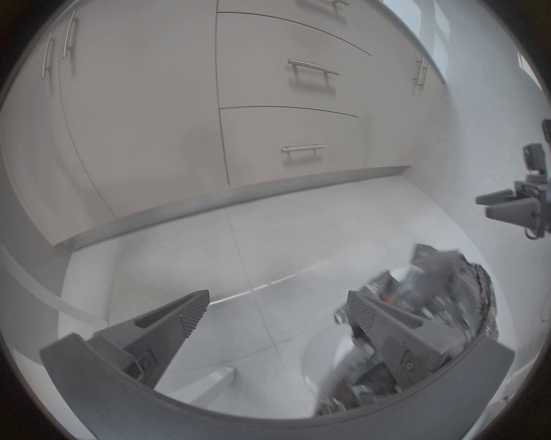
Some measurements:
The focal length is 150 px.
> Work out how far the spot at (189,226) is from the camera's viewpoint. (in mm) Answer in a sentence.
I'd say 464 mm.
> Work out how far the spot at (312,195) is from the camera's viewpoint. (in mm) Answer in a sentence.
I'd say 620 mm.
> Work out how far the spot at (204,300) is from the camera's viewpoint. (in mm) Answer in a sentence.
I'd say 87 mm.
